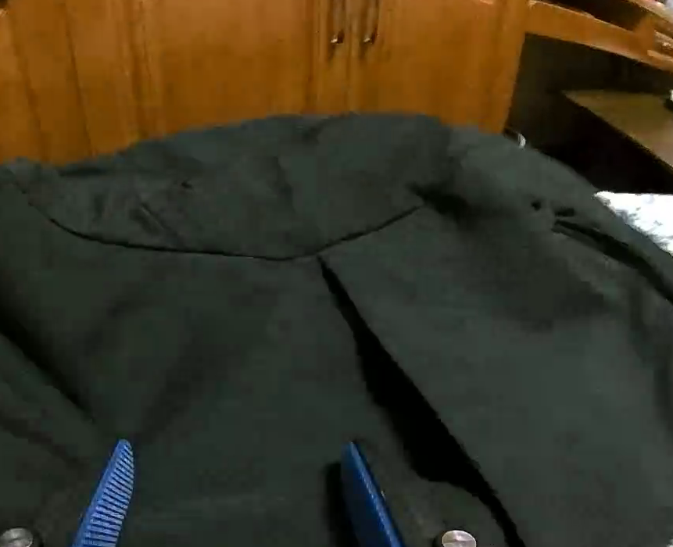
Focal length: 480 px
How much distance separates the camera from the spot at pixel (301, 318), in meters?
0.161
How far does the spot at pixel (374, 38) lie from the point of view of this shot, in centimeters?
64.8
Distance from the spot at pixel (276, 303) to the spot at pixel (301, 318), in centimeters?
1.0
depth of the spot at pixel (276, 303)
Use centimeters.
16.2
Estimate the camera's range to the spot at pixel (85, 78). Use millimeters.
479
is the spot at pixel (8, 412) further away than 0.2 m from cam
No
